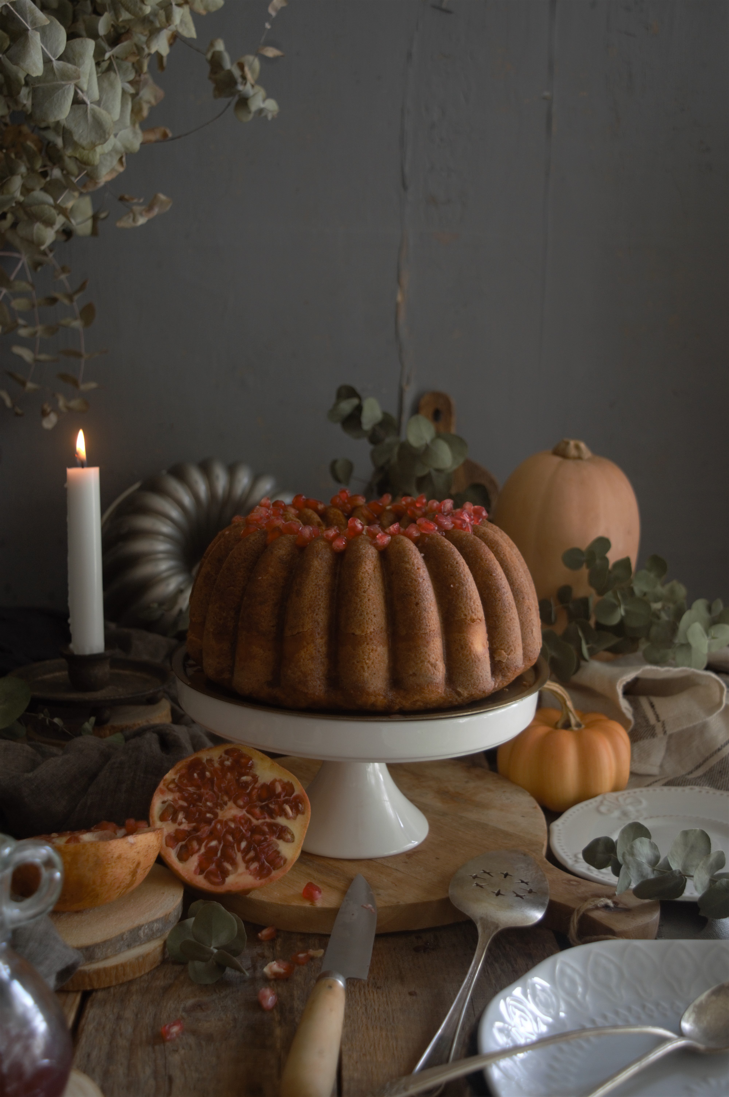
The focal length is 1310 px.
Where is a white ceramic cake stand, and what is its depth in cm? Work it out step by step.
Pixel: (360, 755)
Opposite edges: (182, 705), (518, 732)
Span in the image = sqrt((518 - 182)^2 + (732 - 705)^2) = 337 px
True span: about 21.3 cm
Distance = focal length * true span / span in the image = 1310 * 21.3 / 337 = 82.8 cm
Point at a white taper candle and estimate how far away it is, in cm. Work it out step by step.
Pixel: (83, 557)
Opposite edges: (81, 430), (88, 654)
Span in the image = sqrt((88 - 81)^2 + (654 - 430)^2) = 224 px
True span: about 16.4 cm
Distance = focal length * true span / span in the image = 1310 * 16.4 / 224 = 95.9 cm
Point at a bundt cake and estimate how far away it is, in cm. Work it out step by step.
Pixel: (362, 604)
Opposite edges: (191, 604), (536, 608)
Span in the image = sqrt((536 - 191)^2 + (608 - 604)^2) = 345 px
True span: about 21.9 cm
Distance = focal length * true span / span in the image = 1310 * 21.9 / 345 = 83.2 cm
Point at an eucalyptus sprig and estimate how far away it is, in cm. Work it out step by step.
Pixel: (629, 614)
Opposite edges: (539, 606), (728, 625)
Span in the image = sqrt((728 - 539)^2 + (625 - 606)^2) = 190 px
True span: about 16.3 cm
Distance = focal length * true span / span in the image = 1310 * 16.3 / 190 = 112.4 cm
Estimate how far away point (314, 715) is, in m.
0.80
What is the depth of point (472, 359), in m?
1.40
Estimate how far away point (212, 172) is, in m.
1.30
